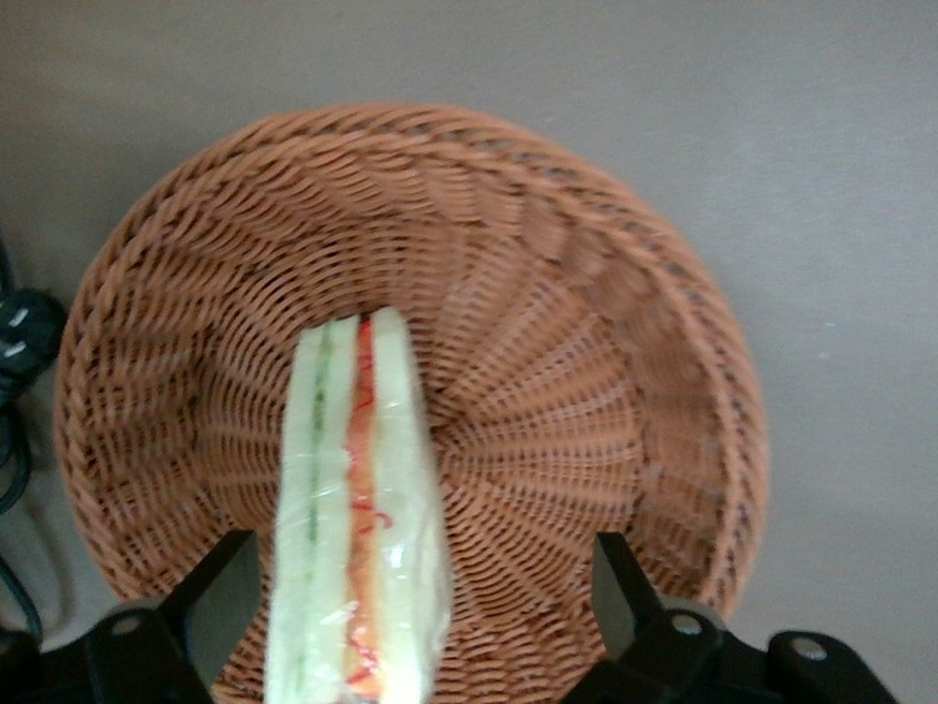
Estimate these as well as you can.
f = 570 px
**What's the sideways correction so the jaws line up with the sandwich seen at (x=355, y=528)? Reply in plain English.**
I'd say 2.8 cm left.

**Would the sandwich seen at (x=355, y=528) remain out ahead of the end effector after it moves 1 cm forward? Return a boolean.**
True

